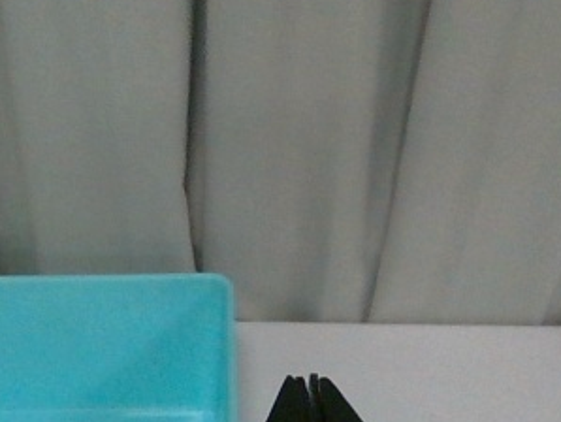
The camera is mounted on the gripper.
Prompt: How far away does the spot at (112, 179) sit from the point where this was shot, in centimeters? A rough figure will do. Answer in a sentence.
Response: The distance between the lens and the spot at (112, 179) is 46 centimetres.

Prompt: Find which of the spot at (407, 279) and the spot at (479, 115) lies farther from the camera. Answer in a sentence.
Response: Comparing how far the spot at (407, 279) and the spot at (479, 115) are from the camera, the farther is the spot at (407, 279).

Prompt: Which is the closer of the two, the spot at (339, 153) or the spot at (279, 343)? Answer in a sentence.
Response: Between the spot at (339, 153) and the spot at (279, 343), the one more in the foreground is the spot at (339, 153).

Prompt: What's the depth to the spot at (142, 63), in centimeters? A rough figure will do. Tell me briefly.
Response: The depth of the spot at (142, 63) is 42 centimetres.

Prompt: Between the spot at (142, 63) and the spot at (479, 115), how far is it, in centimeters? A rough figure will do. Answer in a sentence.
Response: The segment joining the spot at (479, 115) and the spot at (142, 63) has a length of 20 centimetres.

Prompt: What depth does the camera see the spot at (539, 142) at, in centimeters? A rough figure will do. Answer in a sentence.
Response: Measured from the camera, the spot at (539, 142) is 47 centimetres away.

